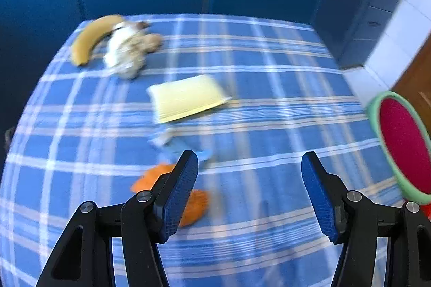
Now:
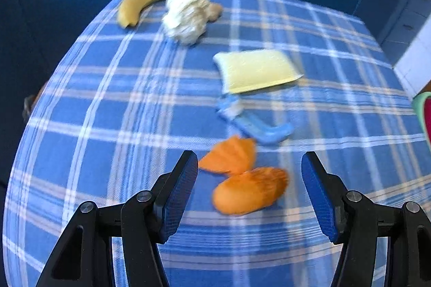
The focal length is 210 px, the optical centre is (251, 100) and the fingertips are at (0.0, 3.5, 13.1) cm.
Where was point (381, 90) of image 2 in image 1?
[324, 99]
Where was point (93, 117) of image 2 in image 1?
[55, 151]
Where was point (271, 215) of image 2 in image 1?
[198, 232]
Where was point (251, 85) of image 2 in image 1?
[179, 113]
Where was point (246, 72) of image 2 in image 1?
[174, 101]
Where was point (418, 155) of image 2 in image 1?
[368, 162]
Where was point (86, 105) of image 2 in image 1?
[49, 141]
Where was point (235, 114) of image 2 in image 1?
[164, 142]
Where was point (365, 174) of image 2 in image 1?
[298, 190]
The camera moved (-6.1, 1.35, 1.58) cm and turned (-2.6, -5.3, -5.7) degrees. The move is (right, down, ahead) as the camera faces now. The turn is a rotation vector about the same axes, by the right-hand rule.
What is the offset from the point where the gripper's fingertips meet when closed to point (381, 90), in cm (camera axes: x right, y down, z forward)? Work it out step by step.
Match in image 1: (324, 99)
Lens distortion: too large to triangulate
Depth by eye ≈ 28.3 cm
Right of the camera ≈ 20.2 cm
Down from the camera ≈ -1.5 cm
Offset = (right, down, depth) - fingertips = (20.2, -1.5, 28.3) - (0.0, 3.5, 13.1) = (20.2, -5.0, 15.2) cm
Is that point where the fingertips would close? no
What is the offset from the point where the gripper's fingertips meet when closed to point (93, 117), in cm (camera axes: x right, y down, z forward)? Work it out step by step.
Match in image 1: (55, 151)
Lens distortion: too large to triangulate
Depth by eye ≈ 17.2 cm
Right of the camera ≈ -16.4 cm
Down from the camera ≈ 1.8 cm
Offset = (right, down, depth) - fingertips = (-16.4, 1.8, 17.2) - (0.0, 3.5, 13.1) = (-16.4, -1.7, 4.1) cm
Is that point where the fingertips would close? no
